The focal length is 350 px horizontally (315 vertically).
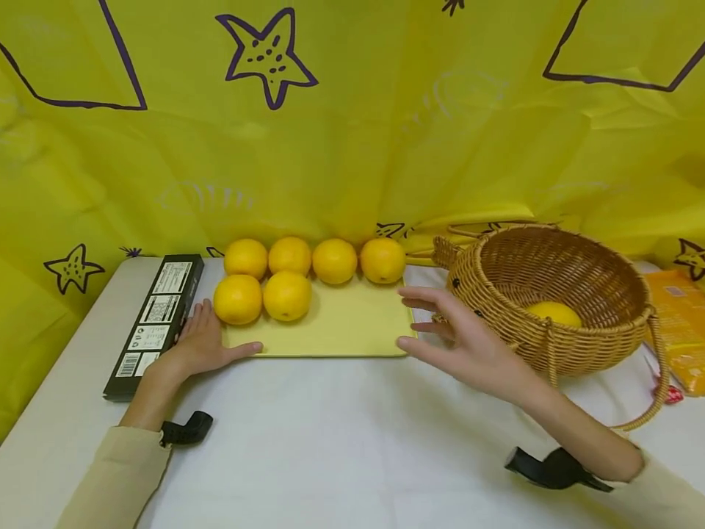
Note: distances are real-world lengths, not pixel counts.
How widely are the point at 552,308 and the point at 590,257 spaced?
0.396 ft

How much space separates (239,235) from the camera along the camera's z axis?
595 mm

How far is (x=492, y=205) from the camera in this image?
0.590 m

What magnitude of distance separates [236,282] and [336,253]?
0.168m

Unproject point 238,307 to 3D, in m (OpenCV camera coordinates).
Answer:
(-0.169, 0.071, 0.499)

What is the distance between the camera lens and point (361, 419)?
1.466 feet

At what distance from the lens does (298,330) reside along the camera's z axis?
53.8cm

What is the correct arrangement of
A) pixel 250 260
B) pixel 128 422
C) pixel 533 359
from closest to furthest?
pixel 128 422 → pixel 533 359 → pixel 250 260

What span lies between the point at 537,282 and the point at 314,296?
0.373m

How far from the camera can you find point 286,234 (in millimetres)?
585

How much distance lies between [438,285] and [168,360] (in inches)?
17.10

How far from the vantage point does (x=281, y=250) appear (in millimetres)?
574

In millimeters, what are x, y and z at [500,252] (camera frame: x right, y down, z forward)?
(243, -23, 600)

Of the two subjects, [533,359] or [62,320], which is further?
[62,320]

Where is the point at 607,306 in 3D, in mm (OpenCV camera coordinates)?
(362, 66, 535)

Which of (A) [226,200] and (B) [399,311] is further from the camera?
(B) [399,311]

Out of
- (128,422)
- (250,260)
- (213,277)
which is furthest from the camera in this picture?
(213,277)

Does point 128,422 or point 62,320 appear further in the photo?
point 62,320

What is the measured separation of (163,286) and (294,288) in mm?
229

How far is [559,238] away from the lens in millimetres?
547

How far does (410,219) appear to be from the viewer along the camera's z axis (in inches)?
24.29

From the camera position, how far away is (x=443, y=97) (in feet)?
1.442

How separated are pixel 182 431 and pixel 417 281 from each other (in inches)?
16.92
